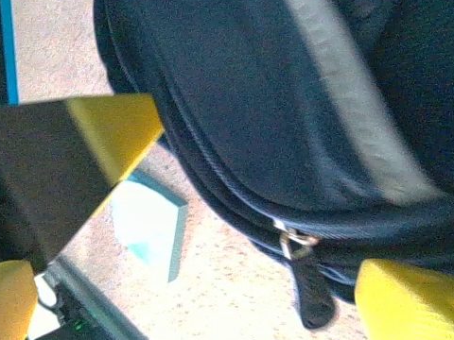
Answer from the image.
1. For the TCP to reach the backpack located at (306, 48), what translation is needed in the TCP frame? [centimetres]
2.9 cm right, then 5.1 cm up, then 3.1 cm forward
